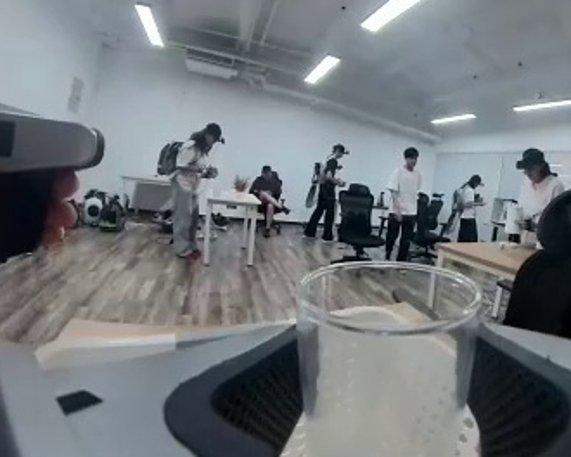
In this photo, does point x=179, y=167 lie less than 1 meter from the point the shot was taken from?
No.
In this photo, does point x=436, y=28 lie less than 5 meters from the point the shot was taken from?
Yes.
In this photo, does point x=272, y=115 lie less than 10 meters from the point the shot was taken from?
Yes.
In this photo, does point x=172, y=59 lie less than 7 meters from the point the shot was taken from?
Yes.
In this photo, does point x=365, y=137 lie less than 11 meters from the point the shot was taken from?
Yes.
In this photo, does point x=215, y=281 lie less than 1 meter from the point the shot was taken from?
No.
Roughly how far is point x=436, y=28 from point x=488, y=14 in the actual scene?
0.84 meters.
Depth estimate for point x=488, y=14, please.
2.02 meters.
